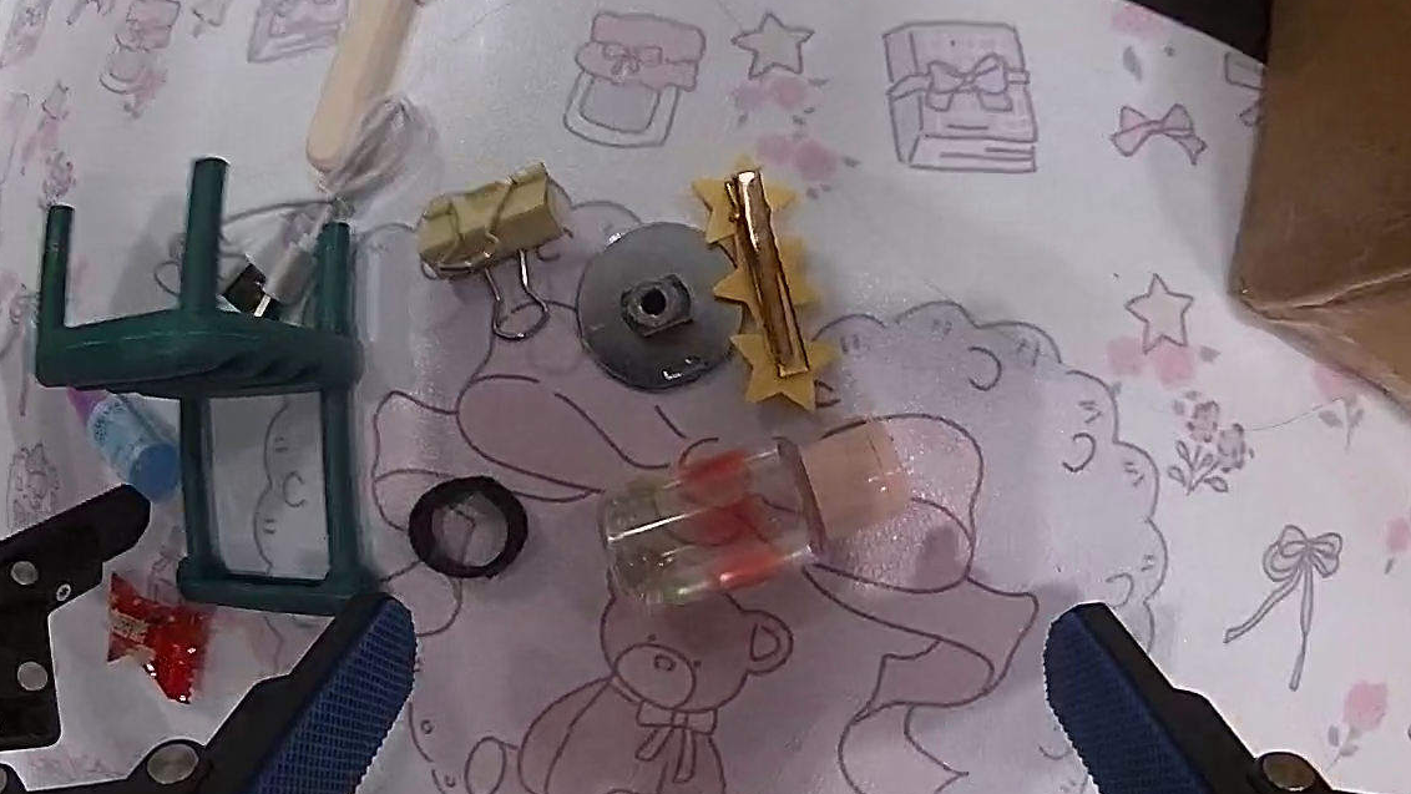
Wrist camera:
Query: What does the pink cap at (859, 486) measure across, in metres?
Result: 0.021 metres
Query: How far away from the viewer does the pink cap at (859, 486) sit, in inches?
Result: 6.6 inches
